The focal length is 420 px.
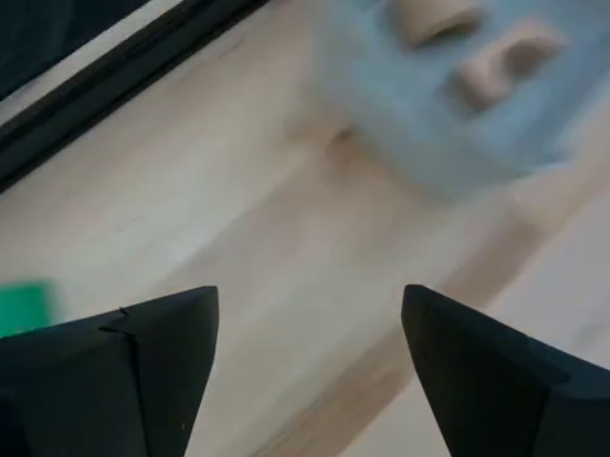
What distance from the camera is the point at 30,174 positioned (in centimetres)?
21.8

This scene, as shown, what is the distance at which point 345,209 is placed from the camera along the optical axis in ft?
0.790

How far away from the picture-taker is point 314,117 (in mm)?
249

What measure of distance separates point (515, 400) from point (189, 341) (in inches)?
2.21

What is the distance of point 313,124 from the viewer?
0.248 m

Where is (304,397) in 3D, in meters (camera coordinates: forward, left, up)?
(0.218, 0.001, -0.089)

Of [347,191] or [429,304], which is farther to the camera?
[347,191]

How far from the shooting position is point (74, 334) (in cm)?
5.9

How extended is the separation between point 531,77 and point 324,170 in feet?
0.490

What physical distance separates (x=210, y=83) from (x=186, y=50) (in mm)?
25

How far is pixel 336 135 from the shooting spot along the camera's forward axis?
0.817ft

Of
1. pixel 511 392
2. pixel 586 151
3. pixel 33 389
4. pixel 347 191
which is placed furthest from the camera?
pixel 586 151

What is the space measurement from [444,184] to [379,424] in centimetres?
13.3

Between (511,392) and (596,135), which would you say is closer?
(511,392)

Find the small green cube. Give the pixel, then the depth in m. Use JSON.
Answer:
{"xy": [12, 310], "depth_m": 0.193}

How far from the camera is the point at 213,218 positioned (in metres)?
0.228

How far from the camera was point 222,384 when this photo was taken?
213 millimetres

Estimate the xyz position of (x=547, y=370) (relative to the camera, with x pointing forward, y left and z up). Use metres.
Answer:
(0.065, -0.036, -0.021)
